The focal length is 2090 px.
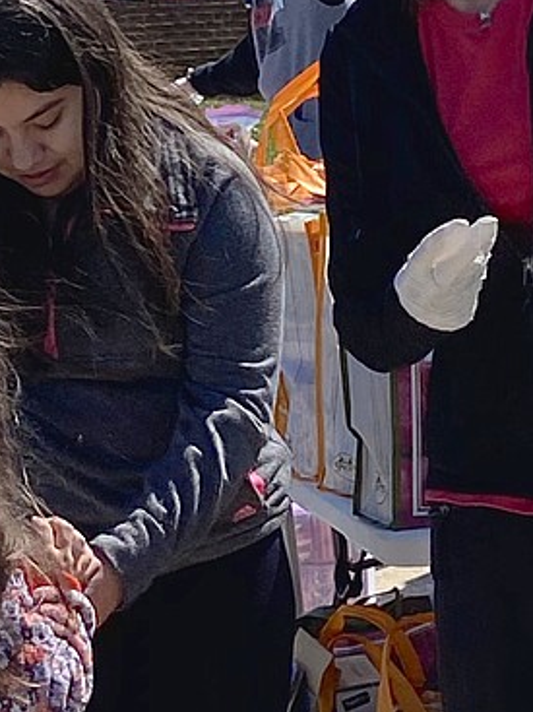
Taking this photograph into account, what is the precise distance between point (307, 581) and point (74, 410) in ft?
6.00

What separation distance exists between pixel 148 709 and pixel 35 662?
623 millimetres

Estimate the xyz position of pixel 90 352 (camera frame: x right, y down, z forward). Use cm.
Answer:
(-23, -1, 276)

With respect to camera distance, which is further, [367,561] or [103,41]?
[367,561]

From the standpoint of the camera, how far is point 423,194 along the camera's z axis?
246cm

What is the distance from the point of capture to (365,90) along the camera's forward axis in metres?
2.51

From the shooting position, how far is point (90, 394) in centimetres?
279

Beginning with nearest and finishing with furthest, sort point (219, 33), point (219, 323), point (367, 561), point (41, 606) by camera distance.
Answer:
1. point (41, 606)
2. point (219, 323)
3. point (367, 561)
4. point (219, 33)

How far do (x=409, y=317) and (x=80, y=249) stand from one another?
554 mm

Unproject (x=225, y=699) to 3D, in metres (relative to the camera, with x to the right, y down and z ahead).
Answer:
(-0.06, 0.47, 2.86)

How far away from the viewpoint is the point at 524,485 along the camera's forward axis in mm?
2435

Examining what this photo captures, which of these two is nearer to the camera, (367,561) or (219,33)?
(367,561)

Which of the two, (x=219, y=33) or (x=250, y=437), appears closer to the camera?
(x=250, y=437)

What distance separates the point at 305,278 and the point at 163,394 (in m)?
0.83

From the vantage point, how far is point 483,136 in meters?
2.44

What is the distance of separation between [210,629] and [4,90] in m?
0.78

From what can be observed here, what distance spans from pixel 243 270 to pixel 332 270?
23 centimetres

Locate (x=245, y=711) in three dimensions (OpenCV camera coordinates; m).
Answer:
(-0.03, 0.49, 2.88)

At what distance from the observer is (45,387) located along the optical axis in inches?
110

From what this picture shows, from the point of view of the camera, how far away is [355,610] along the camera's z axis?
3681 mm

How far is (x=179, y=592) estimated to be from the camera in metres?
2.84

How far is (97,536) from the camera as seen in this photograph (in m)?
2.74

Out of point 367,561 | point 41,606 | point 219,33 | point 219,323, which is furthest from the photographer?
point 219,33
